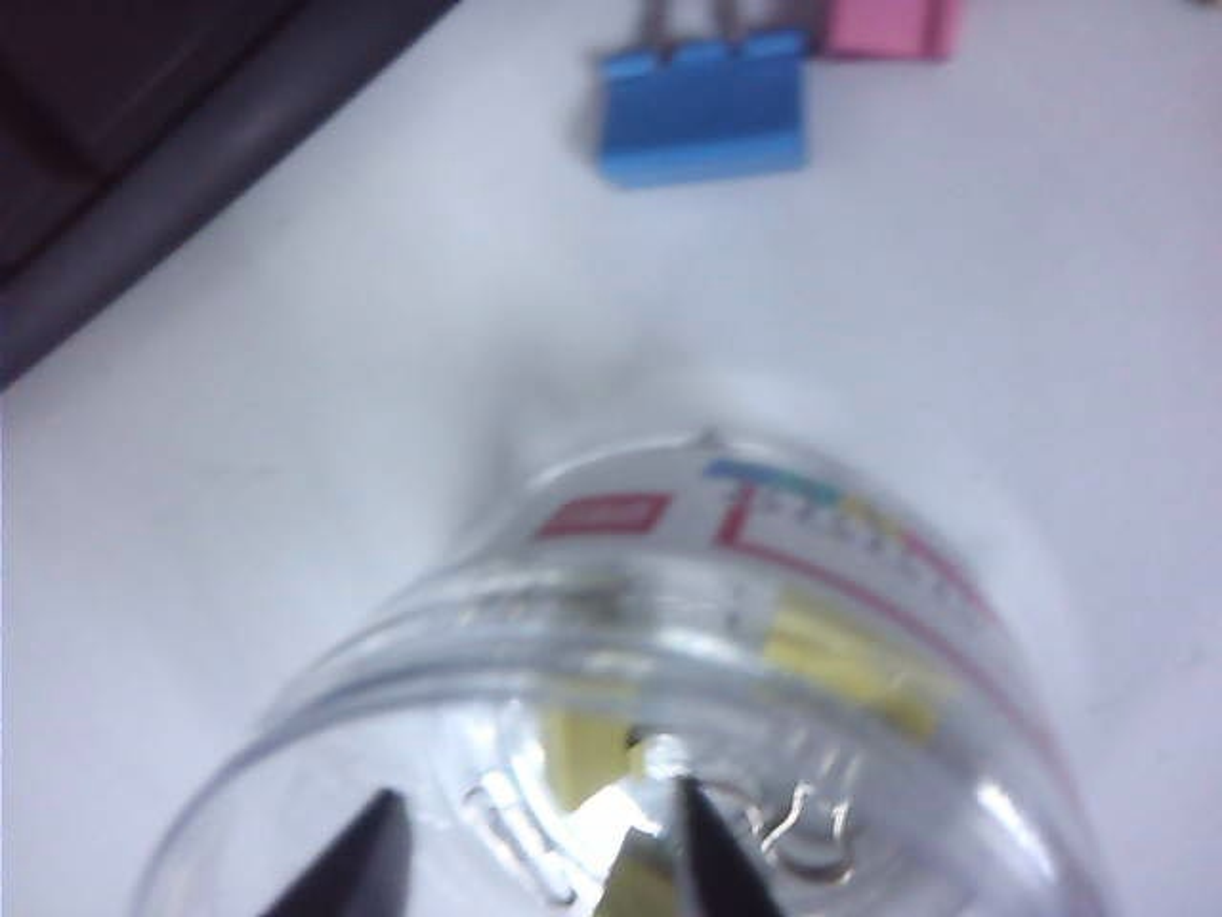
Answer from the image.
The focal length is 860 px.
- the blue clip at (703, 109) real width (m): 0.016
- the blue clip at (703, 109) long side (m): 0.025
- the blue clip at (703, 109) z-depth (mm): 104
